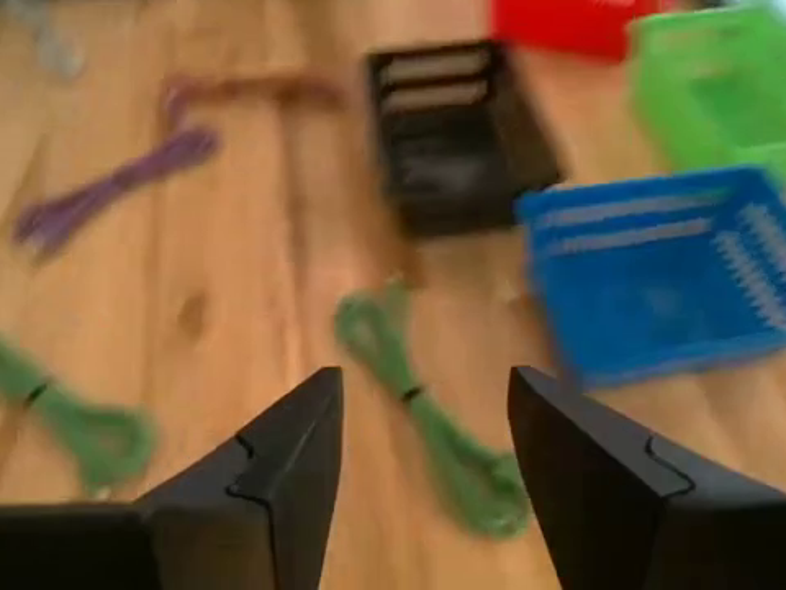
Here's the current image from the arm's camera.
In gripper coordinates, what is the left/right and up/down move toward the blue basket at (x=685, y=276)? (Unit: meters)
right: 0.187, down: 0.054

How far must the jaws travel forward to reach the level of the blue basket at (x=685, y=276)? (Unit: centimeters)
23.3

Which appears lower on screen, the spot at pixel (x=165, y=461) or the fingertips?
the spot at pixel (x=165, y=461)

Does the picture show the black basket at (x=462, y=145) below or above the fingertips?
above

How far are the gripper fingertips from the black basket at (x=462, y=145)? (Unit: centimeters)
34.2

